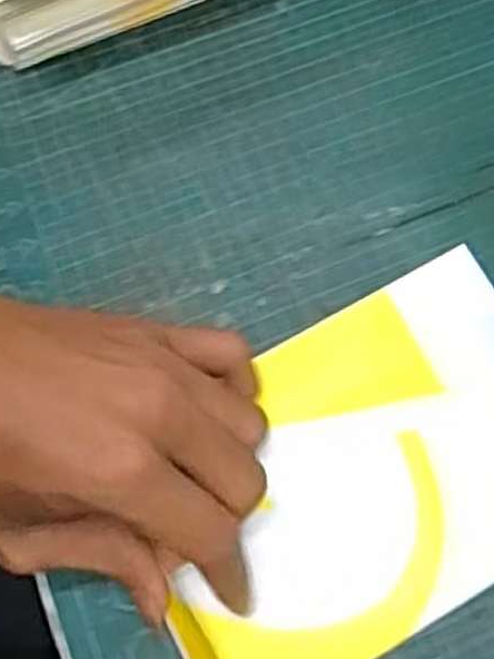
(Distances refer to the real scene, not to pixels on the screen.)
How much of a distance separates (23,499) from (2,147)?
6.75 inches

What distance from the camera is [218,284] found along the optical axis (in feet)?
1.201

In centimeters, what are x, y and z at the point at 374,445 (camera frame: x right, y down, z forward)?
(5.0, 4.4, 35.5)

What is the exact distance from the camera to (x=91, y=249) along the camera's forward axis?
37.0 centimetres

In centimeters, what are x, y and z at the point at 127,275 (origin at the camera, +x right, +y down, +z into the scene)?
(-5.1, -2.4, 36.8)

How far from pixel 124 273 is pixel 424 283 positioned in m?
0.127

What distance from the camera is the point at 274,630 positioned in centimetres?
33.8

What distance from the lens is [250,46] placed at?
386mm

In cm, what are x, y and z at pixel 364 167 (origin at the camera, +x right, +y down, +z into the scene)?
(5.2, -7.2, 37.7)

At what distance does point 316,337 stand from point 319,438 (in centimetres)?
4.0

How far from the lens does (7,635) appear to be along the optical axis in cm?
43.5

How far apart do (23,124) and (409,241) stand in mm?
179

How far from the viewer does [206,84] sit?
383 millimetres

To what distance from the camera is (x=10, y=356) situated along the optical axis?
0.940ft

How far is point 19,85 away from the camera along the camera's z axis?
15.17 inches

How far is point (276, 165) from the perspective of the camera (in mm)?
377
